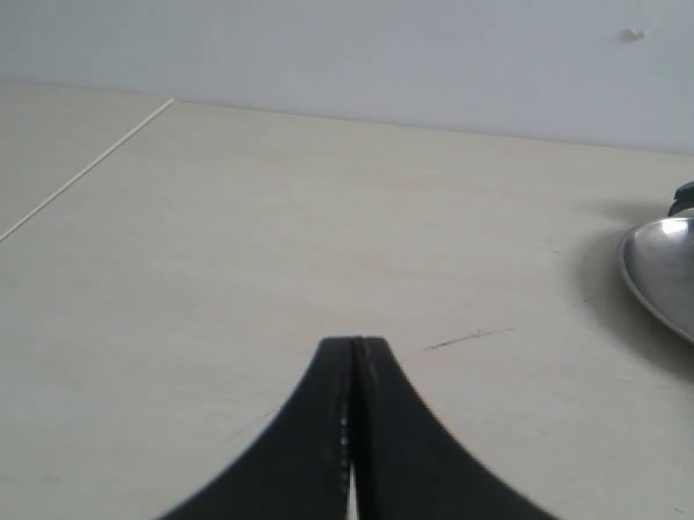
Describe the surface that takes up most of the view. It is a flat, pale beige surface with a few marks on it.
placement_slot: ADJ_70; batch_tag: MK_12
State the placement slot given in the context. The placement slot is ADJ_70.
Say whether the thin dark scratch @ (444, 344) sits closer to the lens than the spot at pixel (147, 231) does. Return JSON. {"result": true}
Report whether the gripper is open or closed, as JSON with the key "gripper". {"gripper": "closed"}
I need the actual distance from the thin dark scratch @ (444, 344) to the spot at pixel (312, 449), not the on-screen one. Report lengths in millimeters. A rough figure will do. Return JSON. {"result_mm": 317}
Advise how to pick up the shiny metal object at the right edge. Move the view to the right to see all of it, then grip it gently by its rim and keep it level.
The spot at pixel (175, 95) from the spot at pixel (658, 185), distance (millimeters)? A rough figure will do. Return JSON. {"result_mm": 558}
